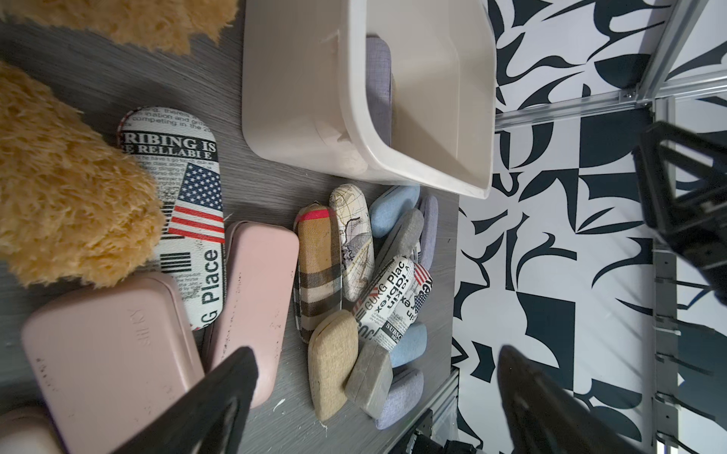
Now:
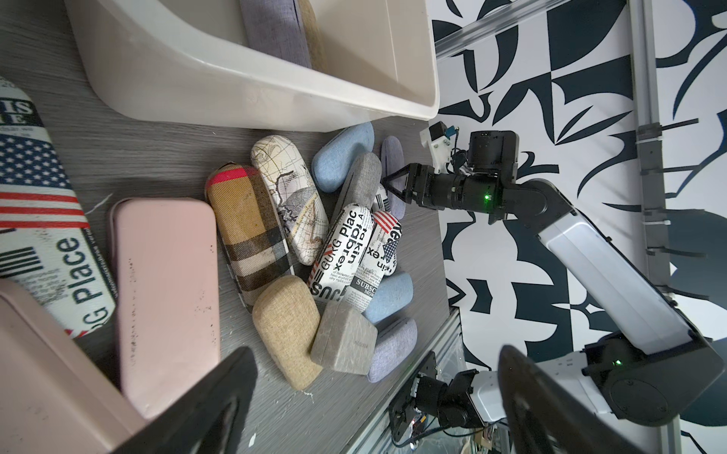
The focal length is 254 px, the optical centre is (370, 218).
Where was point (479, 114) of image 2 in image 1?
[508, 188]
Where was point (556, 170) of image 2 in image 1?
[573, 257]
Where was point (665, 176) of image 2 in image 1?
[678, 288]
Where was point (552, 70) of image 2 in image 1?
[580, 168]
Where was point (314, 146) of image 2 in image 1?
[372, 195]
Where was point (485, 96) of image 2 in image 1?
[515, 174]
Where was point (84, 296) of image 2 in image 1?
[208, 298]
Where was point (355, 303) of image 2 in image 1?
[382, 345]
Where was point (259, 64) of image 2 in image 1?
[407, 164]
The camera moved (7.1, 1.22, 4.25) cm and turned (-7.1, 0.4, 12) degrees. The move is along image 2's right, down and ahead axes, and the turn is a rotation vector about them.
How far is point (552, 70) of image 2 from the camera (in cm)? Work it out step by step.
In image 1: (580, 168)
Lens distortion: small, but non-square pixels can throw off triangulation
Depth ≈ 62.0 cm
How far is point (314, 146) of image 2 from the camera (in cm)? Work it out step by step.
In image 1: (372, 195)
Lens distortion: small
With the camera's turn undone = (372, 195) rotated by (7.1, -0.4, -12) degrees = (362, 163)
Shift in x = 362 - 314 = 48 px
Pixels from centre = 362 - 370 = -8 px
Depth = (focal length * move right - pixels from centre * move ahead) / shift = (254 * 7.1 - (-8) * 4.25) / 48 = (1803.4 - (-34)) / 48 = 1837.4 / 48 = 38.3 cm
